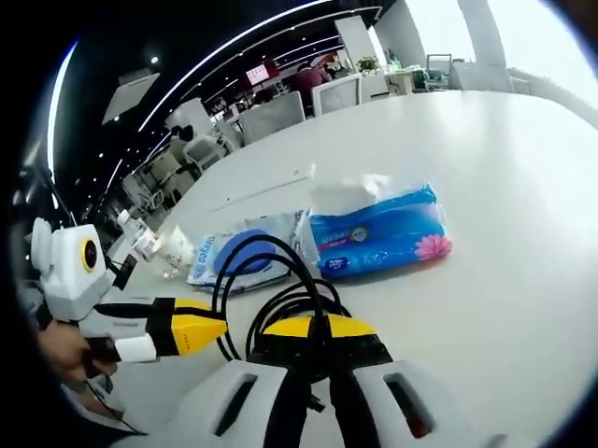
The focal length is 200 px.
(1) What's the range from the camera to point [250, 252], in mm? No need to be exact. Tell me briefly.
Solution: Close to 273 millimetres.
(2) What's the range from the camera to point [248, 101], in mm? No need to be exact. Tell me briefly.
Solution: Close to 3062 millimetres.
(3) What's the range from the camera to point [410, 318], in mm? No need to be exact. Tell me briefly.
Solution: Close to 147 millimetres.
